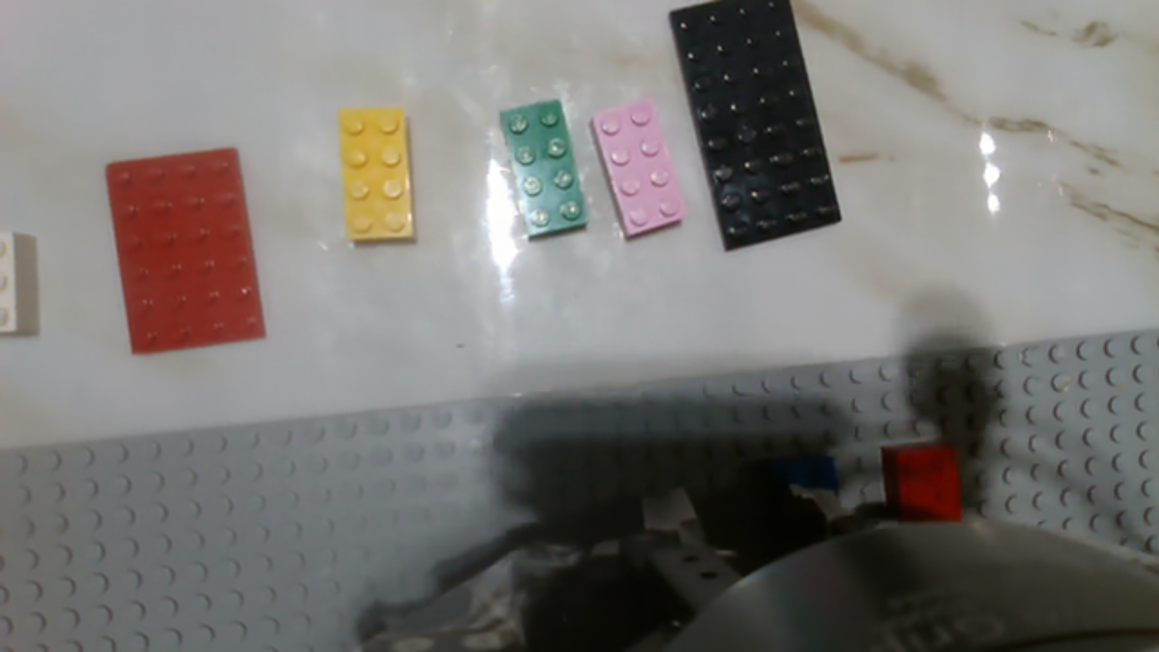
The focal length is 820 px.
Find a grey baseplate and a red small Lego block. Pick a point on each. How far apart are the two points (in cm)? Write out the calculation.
Grey baseplate: at (207, 540), depth ≈ 20.8 cm
Red small Lego block: at (174, 192), depth ≈ 20.5 cm
Offset in the image plane ≈ 8.7 cm
Depth offset = 20.8 - 20.5 = 0.3 cm
Total distance = √(offset in the image plane² + depth offset²) = √(8.7² + 0.3²) = 8.7 cm
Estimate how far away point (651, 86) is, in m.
0.218
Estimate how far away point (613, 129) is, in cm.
20.8
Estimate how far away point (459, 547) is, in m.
0.213
